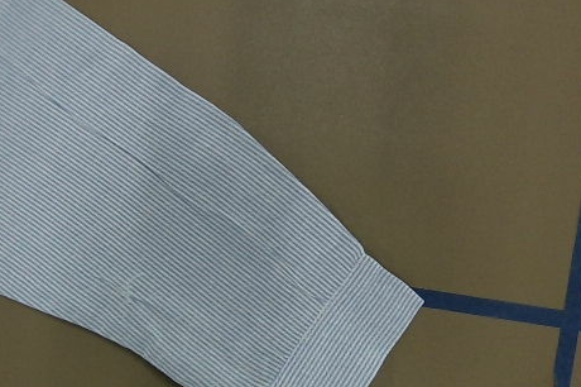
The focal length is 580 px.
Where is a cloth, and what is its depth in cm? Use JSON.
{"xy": [13, 151], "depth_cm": 34.8}
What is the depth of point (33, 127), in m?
0.35
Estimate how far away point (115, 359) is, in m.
0.34
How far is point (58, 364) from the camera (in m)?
0.34
